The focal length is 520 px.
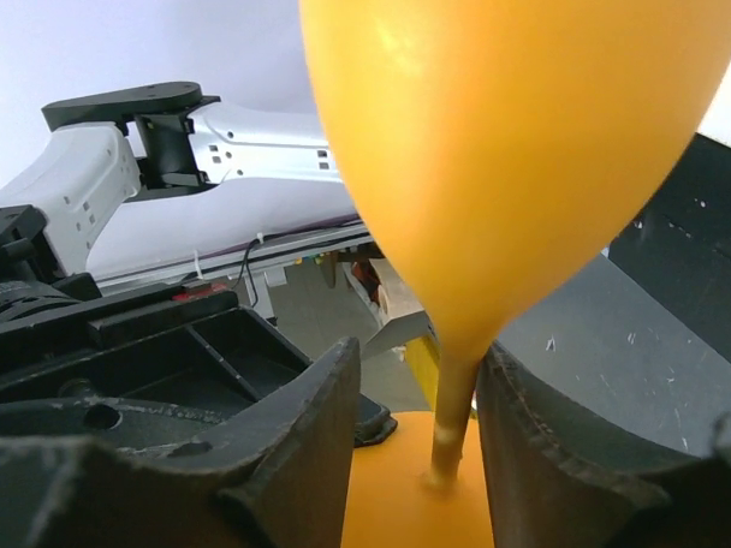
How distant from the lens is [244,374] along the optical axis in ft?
0.63

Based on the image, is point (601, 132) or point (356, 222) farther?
point (356, 222)

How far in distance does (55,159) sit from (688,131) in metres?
0.43

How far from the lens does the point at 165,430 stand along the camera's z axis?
161mm

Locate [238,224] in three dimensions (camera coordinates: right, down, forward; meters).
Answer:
(-0.176, -0.070, 0.756)

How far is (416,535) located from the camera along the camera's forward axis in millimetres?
132

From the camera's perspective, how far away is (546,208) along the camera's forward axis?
10.0cm

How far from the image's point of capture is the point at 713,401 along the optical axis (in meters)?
0.34

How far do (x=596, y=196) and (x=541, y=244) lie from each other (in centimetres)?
1.4

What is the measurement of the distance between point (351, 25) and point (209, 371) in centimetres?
13.5

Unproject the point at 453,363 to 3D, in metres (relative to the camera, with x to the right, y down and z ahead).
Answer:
(0.022, 0.022, 0.124)

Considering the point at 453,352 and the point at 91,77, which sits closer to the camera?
the point at 453,352

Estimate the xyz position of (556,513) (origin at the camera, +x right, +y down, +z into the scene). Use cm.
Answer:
(2.3, 2.9, 6.0)

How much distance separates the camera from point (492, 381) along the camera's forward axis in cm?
11.2

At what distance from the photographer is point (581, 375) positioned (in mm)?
508

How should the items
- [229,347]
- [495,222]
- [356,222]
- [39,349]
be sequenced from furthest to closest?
[356,222], [229,347], [39,349], [495,222]

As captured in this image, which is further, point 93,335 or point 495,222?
point 93,335

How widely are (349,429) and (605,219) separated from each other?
0.241 ft

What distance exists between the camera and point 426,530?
0.13 m

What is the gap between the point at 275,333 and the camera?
0.20m

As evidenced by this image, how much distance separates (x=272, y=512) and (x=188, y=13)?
2.215 ft

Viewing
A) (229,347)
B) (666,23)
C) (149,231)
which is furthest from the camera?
(149,231)
